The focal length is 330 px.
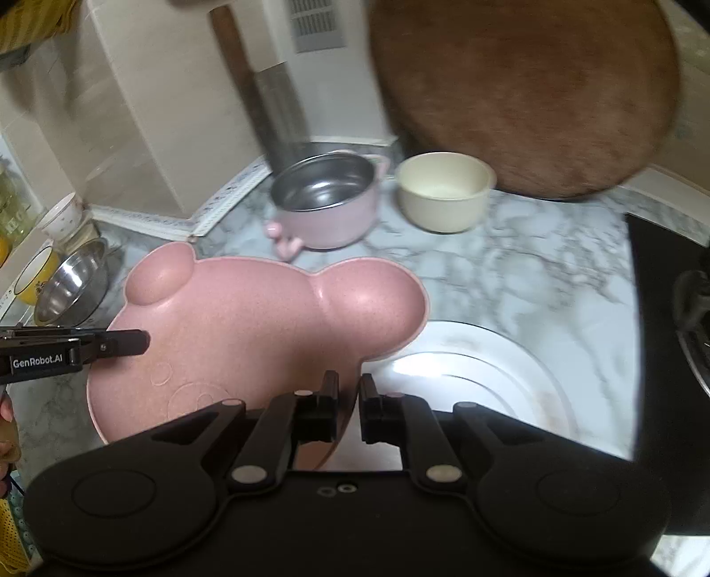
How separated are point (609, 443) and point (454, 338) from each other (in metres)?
0.170

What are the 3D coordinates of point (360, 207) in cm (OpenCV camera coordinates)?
(1.2, -9.7, 33.2)

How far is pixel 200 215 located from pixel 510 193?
405 mm

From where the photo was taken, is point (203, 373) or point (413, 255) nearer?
point (203, 373)

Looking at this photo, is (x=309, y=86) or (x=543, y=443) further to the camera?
(x=309, y=86)

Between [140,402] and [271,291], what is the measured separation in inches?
4.25

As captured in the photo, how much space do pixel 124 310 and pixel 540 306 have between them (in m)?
0.355

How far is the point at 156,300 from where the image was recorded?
0.668 feet

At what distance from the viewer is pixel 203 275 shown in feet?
0.682

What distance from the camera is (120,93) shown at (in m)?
0.220

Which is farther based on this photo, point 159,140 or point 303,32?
point 303,32

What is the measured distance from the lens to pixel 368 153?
1.450 feet

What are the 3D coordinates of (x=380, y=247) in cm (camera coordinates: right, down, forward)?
(3.7, -6.2, 37.1)

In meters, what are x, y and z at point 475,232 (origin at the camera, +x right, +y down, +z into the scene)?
(0.149, -0.081, 0.361)

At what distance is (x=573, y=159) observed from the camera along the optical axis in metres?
0.310

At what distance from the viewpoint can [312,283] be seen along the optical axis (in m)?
0.190

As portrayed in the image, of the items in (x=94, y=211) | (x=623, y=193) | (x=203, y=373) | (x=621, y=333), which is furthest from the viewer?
(x=94, y=211)

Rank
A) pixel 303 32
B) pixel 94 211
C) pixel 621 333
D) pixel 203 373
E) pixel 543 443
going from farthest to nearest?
pixel 94 211 → pixel 303 32 → pixel 621 333 → pixel 203 373 → pixel 543 443

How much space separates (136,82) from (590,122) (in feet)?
1.612

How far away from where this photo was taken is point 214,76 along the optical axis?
11.90 inches

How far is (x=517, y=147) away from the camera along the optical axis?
0.338 metres

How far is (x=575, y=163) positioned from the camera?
31.1cm

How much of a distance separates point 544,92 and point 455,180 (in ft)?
0.553
